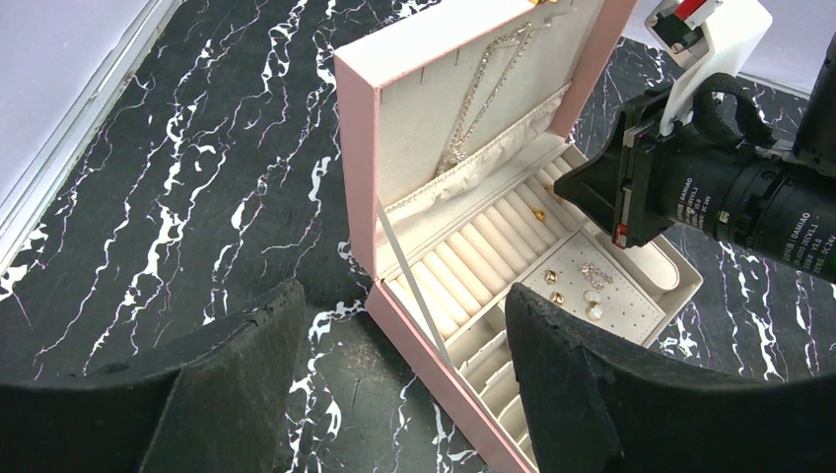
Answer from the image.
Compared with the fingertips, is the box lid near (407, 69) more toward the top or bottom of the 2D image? top
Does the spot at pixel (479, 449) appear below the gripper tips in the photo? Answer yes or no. yes
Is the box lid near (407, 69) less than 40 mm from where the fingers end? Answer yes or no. no
